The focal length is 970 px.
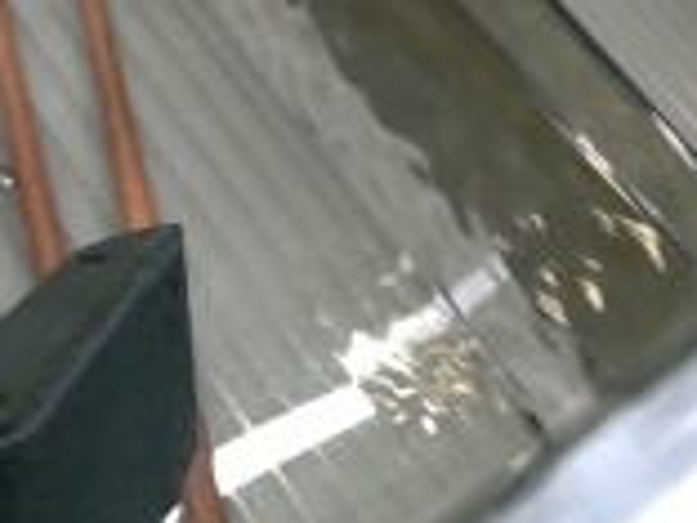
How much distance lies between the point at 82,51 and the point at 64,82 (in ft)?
0.04

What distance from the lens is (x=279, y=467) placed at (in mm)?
212

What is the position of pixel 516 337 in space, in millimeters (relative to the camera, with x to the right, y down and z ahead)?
(39, 18, 224)

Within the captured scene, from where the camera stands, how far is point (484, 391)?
231mm

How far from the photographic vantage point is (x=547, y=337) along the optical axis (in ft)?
0.70

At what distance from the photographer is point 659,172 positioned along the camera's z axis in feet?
0.62

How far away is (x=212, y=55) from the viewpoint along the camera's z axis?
0.27 meters

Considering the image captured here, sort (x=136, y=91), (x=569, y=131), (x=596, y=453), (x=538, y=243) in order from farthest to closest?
1. (x=136, y=91)
2. (x=596, y=453)
3. (x=538, y=243)
4. (x=569, y=131)

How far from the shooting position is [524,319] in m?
0.22

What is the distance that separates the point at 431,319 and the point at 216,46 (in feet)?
0.32

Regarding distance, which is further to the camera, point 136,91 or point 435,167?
point 136,91

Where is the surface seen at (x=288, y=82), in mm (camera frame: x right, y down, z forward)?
(-15, -47, 258)

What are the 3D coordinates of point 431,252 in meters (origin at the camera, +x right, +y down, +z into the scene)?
(0.021, -0.002, 0.236)

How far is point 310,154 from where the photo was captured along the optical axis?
25.8cm

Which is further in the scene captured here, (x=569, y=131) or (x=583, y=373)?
(x=583, y=373)

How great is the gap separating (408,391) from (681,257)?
0.261 feet

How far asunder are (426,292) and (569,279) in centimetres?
5.1

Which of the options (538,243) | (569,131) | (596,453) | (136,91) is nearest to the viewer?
(569,131)

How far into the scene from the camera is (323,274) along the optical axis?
0.24 metres

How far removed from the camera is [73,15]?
0.875ft

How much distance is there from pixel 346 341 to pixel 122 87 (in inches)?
3.44

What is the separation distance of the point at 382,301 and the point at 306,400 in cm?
3.2
